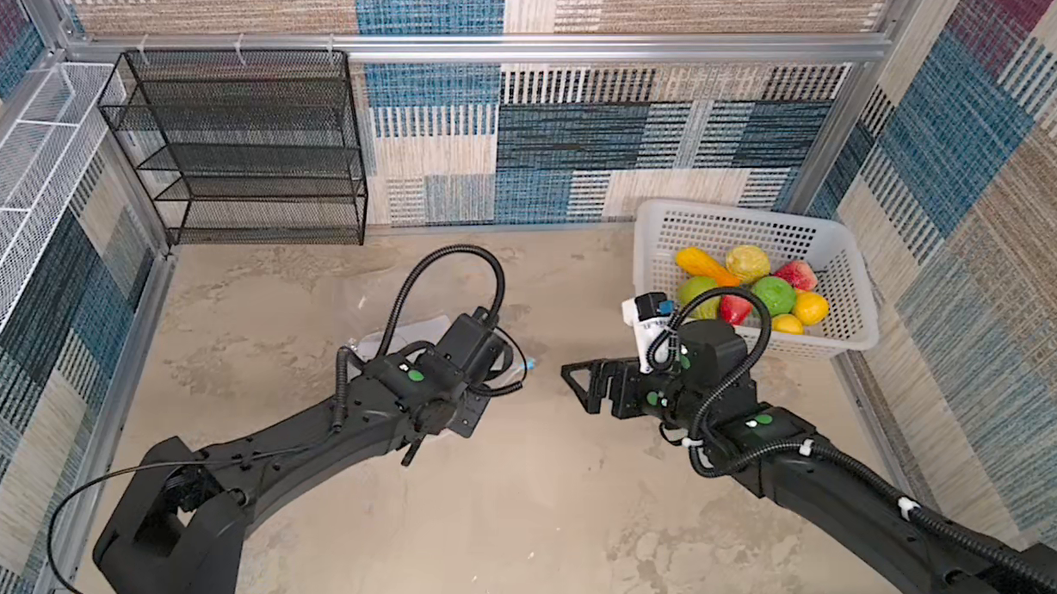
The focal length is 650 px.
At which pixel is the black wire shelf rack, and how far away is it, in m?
(231, 146), 1.115 m
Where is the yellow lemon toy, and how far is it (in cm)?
(810, 307), 104.2 cm
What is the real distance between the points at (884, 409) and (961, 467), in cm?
16.1
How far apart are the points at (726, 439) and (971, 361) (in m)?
0.451
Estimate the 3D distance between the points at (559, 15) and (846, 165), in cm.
55.6
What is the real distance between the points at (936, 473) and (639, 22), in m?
0.759
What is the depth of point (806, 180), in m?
1.171
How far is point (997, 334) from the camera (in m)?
0.793
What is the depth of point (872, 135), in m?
1.016
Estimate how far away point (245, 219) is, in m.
1.237
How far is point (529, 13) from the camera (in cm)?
94.1
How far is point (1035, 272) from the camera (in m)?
0.737
